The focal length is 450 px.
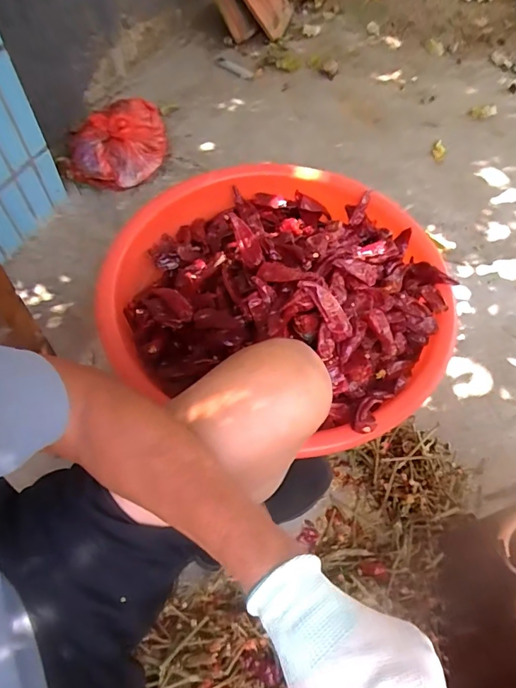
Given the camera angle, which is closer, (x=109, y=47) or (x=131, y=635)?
(x=131, y=635)

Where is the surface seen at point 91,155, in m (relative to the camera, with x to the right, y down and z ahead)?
(-0.394, -0.446, 1.069)

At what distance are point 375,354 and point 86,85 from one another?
42.08 inches

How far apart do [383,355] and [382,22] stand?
1.30 metres

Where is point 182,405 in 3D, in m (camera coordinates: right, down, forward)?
(-0.066, 0.053, 0.394)

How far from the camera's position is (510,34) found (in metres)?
1.43

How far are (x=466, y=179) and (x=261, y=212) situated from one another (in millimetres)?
597

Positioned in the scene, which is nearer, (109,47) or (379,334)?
(379,334)

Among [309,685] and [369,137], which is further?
[369,137]

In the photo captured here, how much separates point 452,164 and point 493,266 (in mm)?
308

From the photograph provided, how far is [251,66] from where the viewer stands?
4.268ft

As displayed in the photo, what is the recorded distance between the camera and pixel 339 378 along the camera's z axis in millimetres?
622

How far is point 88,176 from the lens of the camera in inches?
43.30

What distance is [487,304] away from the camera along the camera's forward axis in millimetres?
1001

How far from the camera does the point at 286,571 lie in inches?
10.61

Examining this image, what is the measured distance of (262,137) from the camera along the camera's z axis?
45.20 inches

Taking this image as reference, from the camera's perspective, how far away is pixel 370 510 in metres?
0.79

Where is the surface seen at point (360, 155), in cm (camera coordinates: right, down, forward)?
(26.8, -49.3, 117.6)

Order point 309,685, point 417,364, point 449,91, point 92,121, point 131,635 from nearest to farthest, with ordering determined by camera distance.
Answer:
point 309,685, point 131,635, point 417,364, point 92,121, point 449,91

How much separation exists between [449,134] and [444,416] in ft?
2.65

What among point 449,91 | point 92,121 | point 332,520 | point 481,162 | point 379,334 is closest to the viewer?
point 379,334

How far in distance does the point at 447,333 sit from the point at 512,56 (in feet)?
3.94

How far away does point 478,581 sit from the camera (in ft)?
2.06
